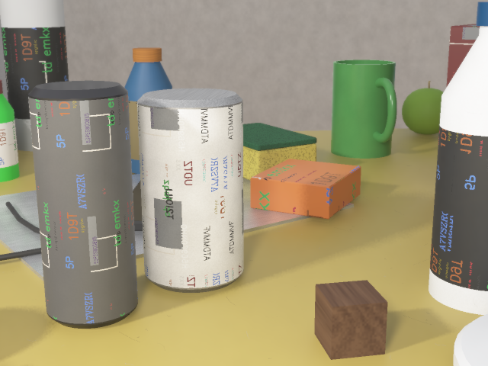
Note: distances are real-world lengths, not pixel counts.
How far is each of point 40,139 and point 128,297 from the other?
0.103 meters

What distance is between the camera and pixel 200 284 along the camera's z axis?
427 mm

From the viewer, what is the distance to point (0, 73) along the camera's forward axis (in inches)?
90.80

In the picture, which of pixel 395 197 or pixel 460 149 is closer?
pixel 460 149

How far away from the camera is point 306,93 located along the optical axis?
3.516 meters

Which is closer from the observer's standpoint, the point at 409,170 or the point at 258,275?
the point at 258,275

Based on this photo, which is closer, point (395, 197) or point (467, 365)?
point (467, 365)

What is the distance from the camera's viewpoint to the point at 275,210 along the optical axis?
589mm

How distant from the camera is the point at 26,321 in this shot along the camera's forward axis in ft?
1.294

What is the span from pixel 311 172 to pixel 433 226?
0.199 m

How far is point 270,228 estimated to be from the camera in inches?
21.88

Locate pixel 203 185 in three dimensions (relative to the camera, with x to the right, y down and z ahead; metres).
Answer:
(-0.025, 0.002, 0.411)

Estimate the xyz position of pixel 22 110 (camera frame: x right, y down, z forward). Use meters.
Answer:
(-0.272, -0.089, 0.841)

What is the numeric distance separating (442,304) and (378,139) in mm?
394

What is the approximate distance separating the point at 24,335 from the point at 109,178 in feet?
0.329

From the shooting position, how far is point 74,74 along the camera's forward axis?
449.0cm

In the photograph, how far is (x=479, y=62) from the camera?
38.0cm
